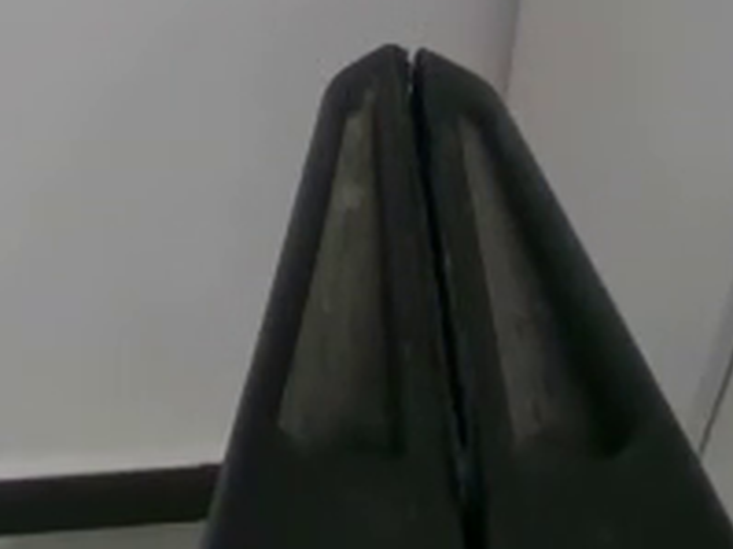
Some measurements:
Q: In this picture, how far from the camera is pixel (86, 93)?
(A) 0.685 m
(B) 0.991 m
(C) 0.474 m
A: A
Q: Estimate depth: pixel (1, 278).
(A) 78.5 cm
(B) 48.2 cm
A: A
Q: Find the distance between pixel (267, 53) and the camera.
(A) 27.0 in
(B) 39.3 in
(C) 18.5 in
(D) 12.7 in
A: A
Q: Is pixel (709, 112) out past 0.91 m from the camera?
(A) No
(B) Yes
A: A
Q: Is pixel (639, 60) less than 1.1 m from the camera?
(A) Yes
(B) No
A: A
